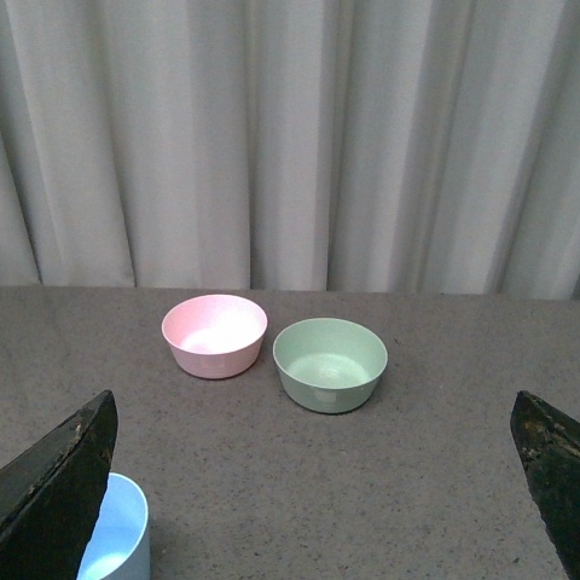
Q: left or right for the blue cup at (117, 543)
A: That's left.
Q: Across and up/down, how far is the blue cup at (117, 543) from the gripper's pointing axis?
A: Go 0.118 m to the left and 0.267 m down.
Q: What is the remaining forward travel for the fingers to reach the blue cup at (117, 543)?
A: 0.139 m in the pointing direction.
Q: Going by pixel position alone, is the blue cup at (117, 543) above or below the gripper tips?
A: The blue cup at (117, 543) appears below the gripper tips in the image.
